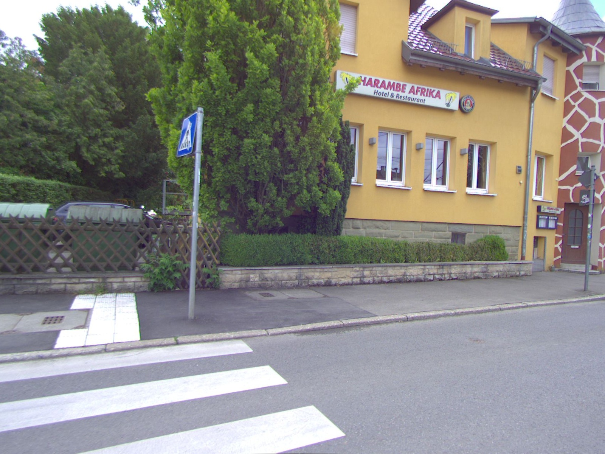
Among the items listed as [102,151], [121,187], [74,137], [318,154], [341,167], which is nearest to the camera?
[318,154]

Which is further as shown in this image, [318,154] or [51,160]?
[51,160]

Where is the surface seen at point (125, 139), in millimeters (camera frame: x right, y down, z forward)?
(-8988, -4288, 18869)

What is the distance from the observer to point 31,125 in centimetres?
1651

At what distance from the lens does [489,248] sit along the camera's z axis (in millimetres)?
11559

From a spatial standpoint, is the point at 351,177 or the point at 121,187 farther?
the point at 121,187

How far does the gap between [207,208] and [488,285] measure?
280 inches

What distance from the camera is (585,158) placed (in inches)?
546

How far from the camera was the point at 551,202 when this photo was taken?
1378 centimetres

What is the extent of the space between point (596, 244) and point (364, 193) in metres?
9.71

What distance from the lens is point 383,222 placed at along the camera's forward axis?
10.8 m

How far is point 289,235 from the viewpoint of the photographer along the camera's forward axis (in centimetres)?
828

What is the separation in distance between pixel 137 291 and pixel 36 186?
1229 centimetres

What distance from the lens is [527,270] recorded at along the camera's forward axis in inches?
476

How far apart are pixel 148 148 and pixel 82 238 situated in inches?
689

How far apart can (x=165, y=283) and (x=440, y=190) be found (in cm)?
839

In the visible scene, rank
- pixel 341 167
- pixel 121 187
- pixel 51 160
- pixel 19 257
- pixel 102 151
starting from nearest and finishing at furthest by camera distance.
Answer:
pixel 19 257 < pixel 341 167 < pixel 51 160 < pixel 102 151 < pixel 121 187

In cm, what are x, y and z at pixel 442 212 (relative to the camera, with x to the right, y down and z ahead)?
(428, -44, 1142)

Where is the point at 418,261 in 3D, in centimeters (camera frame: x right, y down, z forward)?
(303, 88, 979)

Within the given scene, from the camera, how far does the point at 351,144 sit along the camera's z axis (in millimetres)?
9312

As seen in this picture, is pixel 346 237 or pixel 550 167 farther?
pixel 550 167

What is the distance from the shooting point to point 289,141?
23.7 feet

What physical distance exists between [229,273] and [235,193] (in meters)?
1.58
